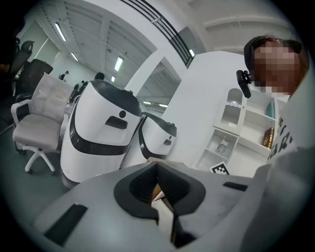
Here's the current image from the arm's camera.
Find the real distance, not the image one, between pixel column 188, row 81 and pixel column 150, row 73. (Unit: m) 0.97 m
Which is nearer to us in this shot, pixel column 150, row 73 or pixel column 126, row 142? pixel column 126, row 142
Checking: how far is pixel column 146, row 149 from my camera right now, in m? 0.80 m
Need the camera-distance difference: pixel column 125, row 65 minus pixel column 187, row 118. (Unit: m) 1.03 m
